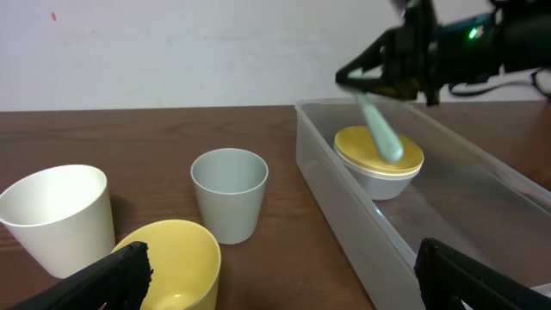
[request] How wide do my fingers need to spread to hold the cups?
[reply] 69 millimeters.
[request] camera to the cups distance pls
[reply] 252 millimeters.
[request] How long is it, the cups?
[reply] 103 millimeters.
